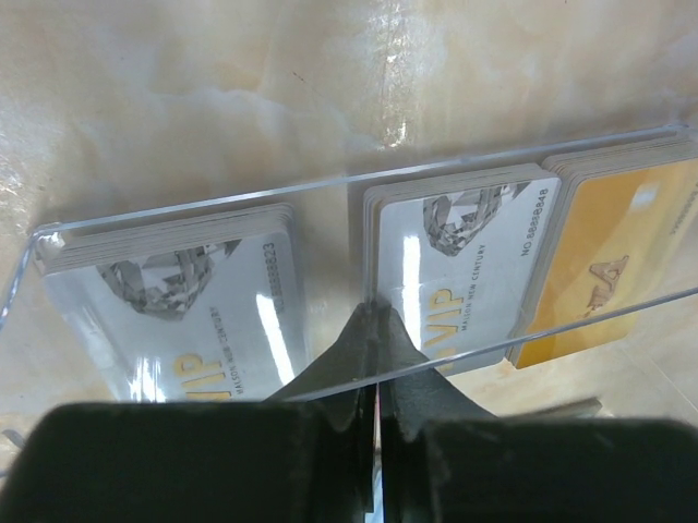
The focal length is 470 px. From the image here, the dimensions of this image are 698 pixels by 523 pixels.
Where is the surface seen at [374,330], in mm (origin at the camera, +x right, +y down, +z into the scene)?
(7, 18, 121)

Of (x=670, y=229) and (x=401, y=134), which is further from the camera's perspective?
(x=670, y=229)

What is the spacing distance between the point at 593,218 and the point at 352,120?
0.079 m

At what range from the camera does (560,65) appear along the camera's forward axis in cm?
12.1

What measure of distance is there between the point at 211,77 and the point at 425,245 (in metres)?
0.069

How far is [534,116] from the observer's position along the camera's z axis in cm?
12.9

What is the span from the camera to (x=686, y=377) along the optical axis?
0.970ft

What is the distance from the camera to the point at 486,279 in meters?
0.147

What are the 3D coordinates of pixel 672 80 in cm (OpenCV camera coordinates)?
(9.7, -5.4, 13.4)

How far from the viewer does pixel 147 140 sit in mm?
106

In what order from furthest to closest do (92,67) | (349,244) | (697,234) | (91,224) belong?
(697,234), (349,244), (91,224), (92,67)

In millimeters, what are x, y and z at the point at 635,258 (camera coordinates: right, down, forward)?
(99, -1, 156)

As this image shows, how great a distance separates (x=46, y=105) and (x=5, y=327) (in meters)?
0.065

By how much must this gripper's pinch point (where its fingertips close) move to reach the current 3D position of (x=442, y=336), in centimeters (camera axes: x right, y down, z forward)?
(2.3, 0.6, 1.1)

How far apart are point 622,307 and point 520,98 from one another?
0.098 meters

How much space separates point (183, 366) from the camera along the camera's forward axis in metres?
0.132

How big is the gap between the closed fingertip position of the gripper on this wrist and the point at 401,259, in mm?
25

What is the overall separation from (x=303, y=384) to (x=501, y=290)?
0.290 ft

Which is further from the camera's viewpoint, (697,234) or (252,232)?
(697,234)

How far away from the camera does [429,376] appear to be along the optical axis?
0.090 metres

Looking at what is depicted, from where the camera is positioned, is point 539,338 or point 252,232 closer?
point 252,232

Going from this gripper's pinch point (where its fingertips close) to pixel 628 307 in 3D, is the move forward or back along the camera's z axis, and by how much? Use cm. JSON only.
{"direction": "forward", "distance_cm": 2.6}

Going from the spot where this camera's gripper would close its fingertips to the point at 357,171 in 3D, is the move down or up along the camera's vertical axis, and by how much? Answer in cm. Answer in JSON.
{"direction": "up", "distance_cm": 4.3}

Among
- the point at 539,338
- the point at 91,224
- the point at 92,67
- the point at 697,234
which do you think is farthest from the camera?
the point at 697,234

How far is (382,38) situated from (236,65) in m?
0.033

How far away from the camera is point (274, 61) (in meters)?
0.103

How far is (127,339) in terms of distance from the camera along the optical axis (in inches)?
4.77
